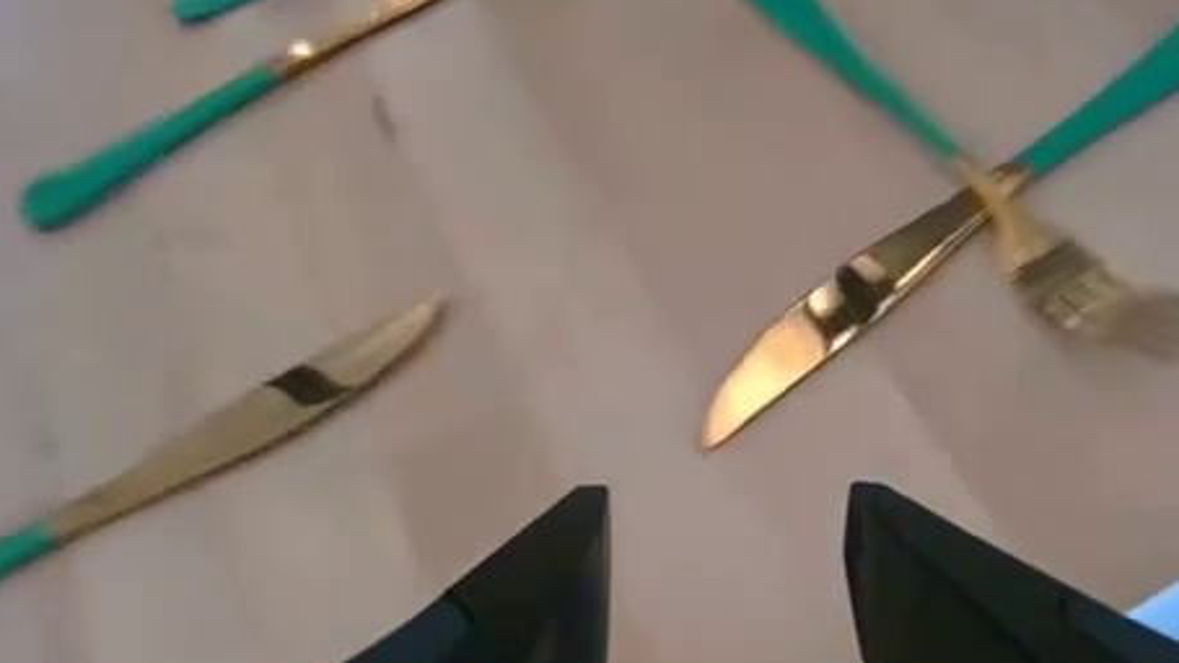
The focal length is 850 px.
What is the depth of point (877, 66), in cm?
28.6
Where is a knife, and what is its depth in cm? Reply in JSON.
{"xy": [317, 384], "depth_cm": 25.8}
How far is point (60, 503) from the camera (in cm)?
25.4
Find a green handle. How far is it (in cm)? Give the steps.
Pixel: (66, 190)
Endpoints: (25, 214), (265, 93)
Span in pixels = √((265 − 25)² + (214 − 93)²) = 269 px
Real span ≈ 9.4 cm
Distance = focal length × real span / span in pixels = 850 × 9.4 / 269 = 29.7 cm
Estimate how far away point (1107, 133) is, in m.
0.265
